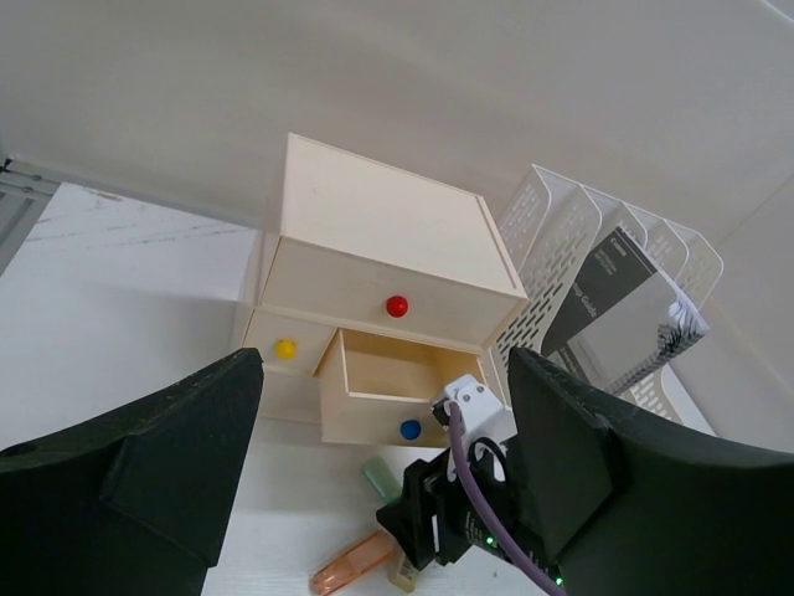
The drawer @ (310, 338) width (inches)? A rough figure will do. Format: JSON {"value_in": 3}
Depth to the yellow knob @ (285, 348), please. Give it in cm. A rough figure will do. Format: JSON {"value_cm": 44}
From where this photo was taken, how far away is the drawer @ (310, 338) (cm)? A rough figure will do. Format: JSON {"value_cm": 44}
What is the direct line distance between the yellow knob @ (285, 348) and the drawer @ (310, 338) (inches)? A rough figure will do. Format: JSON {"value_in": 1}
